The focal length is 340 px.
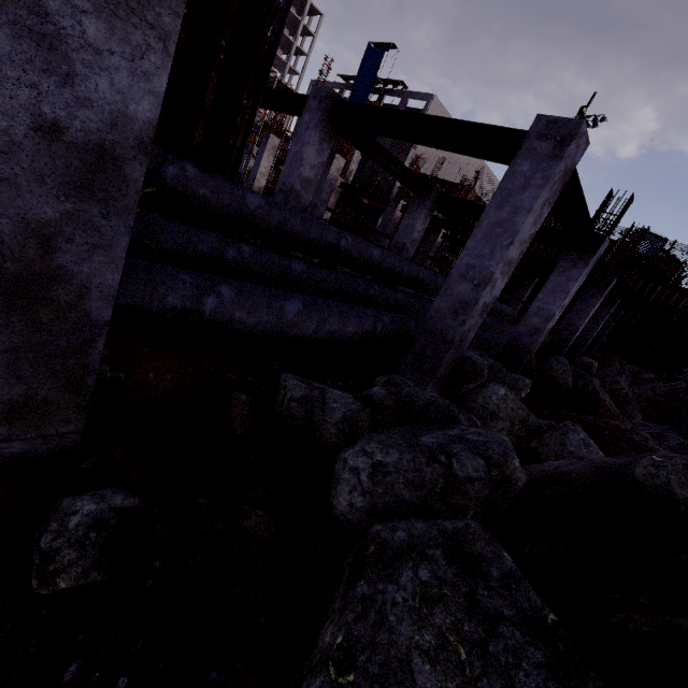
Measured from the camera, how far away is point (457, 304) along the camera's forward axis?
513 cm

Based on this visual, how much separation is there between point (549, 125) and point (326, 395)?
4528mm

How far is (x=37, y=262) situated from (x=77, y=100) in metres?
0.68

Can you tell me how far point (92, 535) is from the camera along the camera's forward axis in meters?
1.52

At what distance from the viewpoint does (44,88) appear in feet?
4.10

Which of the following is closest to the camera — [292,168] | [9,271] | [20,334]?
[9,271]

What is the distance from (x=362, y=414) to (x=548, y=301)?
790 centimetres

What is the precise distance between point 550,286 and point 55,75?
9.79m

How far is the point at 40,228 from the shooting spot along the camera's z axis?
1439 mm

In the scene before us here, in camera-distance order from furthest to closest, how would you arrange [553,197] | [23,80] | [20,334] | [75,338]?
[553,197] > [75,338] > [20,334] > [23,80]

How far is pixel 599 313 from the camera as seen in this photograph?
635 inches

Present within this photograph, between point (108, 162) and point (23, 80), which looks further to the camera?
point (108, 162)

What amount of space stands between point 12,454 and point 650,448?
25.2 metres

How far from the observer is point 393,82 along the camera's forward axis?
42.2 meters

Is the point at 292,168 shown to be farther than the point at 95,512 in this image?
Yes

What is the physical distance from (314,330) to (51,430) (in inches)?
133

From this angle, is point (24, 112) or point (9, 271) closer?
point (24, 112)

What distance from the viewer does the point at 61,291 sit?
160 centimetres

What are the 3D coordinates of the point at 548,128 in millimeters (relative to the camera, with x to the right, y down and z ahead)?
(2649, -2788, 4449)

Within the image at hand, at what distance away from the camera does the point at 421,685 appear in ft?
3.98

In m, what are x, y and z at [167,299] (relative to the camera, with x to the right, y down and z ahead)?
(-1.72, -0.43, 3.35)

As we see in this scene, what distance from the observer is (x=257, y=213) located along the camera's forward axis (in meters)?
5.21

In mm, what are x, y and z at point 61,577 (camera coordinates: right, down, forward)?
(-1165, 965, 1420)
